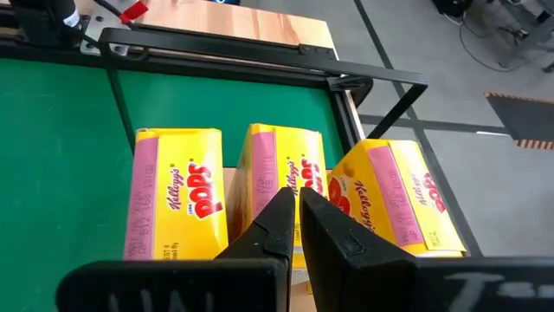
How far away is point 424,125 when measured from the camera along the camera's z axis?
174.7 centimetres

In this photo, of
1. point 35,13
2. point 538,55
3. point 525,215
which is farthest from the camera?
point 538,55

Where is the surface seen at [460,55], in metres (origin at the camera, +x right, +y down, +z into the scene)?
(1.560, -0.833, 2.356)

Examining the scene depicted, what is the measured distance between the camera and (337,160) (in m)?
0.364

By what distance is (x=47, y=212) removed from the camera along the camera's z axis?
0.252 m

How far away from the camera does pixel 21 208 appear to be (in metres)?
0.248

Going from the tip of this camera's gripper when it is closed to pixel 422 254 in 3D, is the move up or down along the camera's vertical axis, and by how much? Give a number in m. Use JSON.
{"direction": "down", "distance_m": 0.028}

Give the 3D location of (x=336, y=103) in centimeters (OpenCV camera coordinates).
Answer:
(8.7, -7.3, 40.3)

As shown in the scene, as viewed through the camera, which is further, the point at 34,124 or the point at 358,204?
the point at 34,124

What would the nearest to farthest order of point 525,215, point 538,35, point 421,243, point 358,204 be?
point 421,243 → point 358,204 → point 525,215 → point 538,35

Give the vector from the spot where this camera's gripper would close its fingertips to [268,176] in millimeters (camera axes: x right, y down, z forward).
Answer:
(-14, -8, 24)

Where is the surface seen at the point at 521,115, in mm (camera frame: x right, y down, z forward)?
(1843, -290, 2085)

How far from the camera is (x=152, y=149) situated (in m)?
0.125

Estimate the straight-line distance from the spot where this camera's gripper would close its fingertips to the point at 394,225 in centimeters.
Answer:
6.0

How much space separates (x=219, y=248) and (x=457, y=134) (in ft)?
6.709

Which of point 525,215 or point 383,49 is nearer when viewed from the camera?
point 525,215

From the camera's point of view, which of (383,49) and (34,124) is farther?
(383,49)

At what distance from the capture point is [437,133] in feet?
5.677

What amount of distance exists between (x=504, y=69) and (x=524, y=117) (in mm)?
578

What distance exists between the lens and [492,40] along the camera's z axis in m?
2.667

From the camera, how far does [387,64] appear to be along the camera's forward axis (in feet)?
6.615

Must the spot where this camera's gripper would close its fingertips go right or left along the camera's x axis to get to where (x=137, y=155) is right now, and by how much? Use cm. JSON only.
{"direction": "left", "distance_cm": 7.2}

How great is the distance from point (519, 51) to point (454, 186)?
184.7 centimetres

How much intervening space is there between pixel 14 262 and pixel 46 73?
21.6 centimetres

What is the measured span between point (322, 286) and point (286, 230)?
0.020 meters

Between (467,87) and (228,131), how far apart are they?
237.4cm

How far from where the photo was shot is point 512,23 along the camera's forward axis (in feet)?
9.304
